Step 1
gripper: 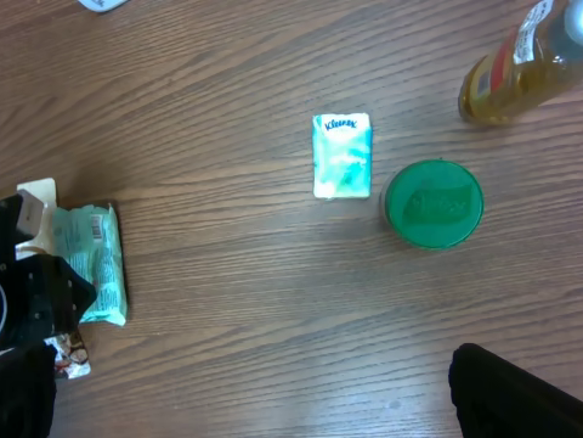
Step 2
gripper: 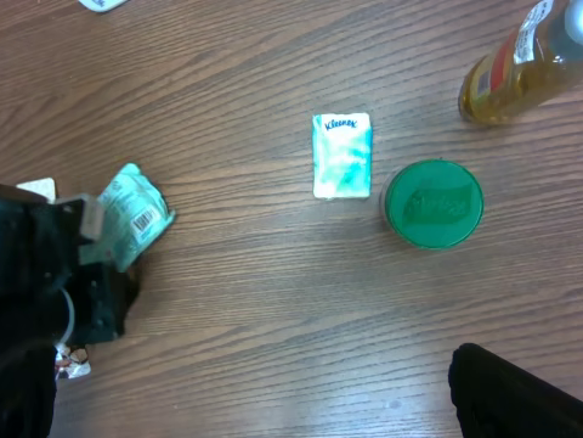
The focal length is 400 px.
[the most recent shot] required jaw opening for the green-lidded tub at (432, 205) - 0.068 m.
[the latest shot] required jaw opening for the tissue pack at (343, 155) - 0.051 m.
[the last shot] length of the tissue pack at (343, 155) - 0.074 m.
